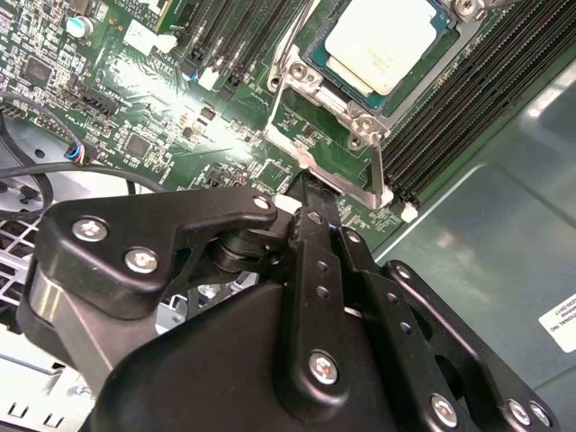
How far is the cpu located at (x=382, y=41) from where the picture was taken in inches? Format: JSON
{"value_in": 6.7}
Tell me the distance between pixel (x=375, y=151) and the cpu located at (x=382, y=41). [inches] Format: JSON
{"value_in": 2.3}
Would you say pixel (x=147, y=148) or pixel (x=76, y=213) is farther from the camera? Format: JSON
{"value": "pixel (x=147, y=148)"}
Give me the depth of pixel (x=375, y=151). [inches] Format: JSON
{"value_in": 8.0}
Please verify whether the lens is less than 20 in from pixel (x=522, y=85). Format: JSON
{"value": true}
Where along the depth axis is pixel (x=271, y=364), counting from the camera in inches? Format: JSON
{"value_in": 2.6}
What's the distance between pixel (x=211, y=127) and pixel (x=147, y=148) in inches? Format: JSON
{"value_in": 1.6}
